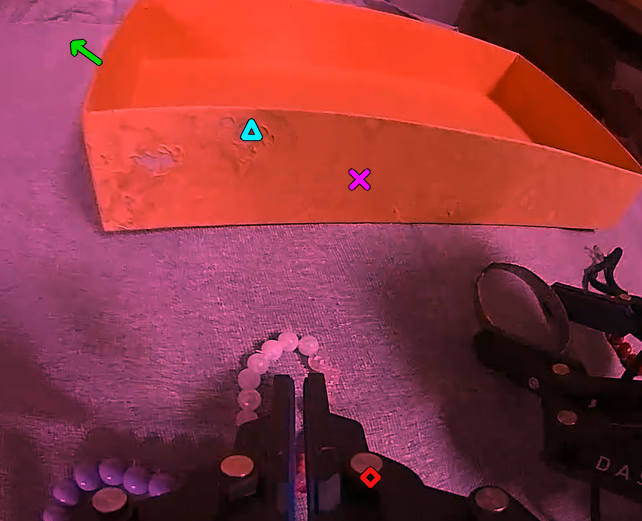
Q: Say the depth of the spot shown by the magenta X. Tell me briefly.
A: The depth is 17.7 centimetres.
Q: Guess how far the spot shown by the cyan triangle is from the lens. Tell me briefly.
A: It's 14.3 centimetres away.
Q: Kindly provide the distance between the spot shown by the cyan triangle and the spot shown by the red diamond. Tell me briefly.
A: Close to 12.1 centimetres.
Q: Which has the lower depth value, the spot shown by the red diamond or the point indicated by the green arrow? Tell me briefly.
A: The nearer one is the spot shown by the red diamond.
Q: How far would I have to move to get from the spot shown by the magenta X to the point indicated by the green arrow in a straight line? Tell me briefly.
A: It comes to 32.0 centimetres.
